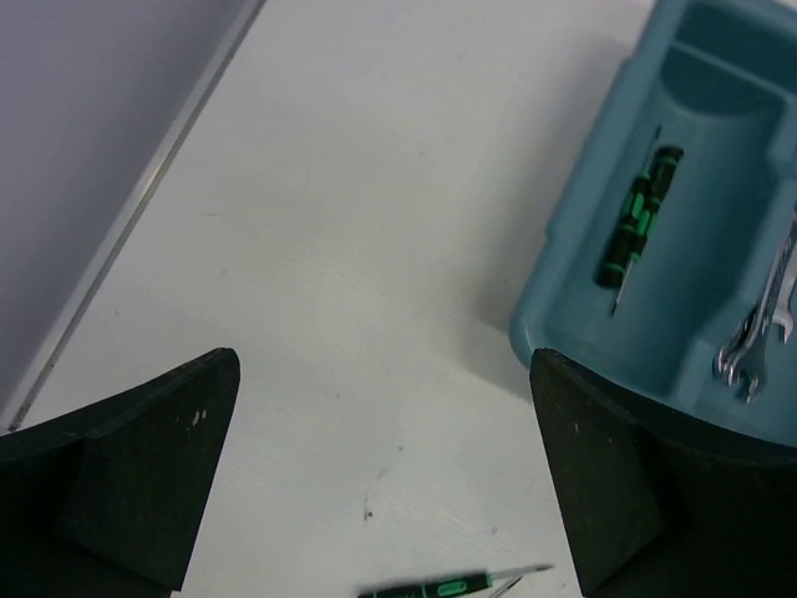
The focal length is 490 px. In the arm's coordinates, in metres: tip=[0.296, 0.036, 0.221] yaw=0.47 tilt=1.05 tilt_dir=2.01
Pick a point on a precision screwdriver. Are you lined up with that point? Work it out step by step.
Precision screwdriver: at (482, 579)
Going straight down, the gripper lands at: (384, 374)
Error right in the picture ≈ 0.071 m
Error up in the picture ≈ -0.149 m
Picture right, in the arm's axes = (cos(yaw), sin(yaw)) = (cos(0.47), sin(0.47)) = (0.892, 0.453)
Picture up, in the arm's axes = (-sin(yaw), cos(yaw)) = (-0.453, 0.892)
Move = error right × picture right + error up × picture up = 0.071 × (0.892, 0.453) + (-0.149) × (-0.453, 0.892) = (0.131, -0.101) m
Target = tip + move = (0.296, 0.036) + (0.131, -0.101) = (0.427, -0.065) m
Length of the move = √(0.131² + (-0.101)²) = 0.165 m
Lined up (within 0.02 m)? 0.165 ≥ 0.02, so no
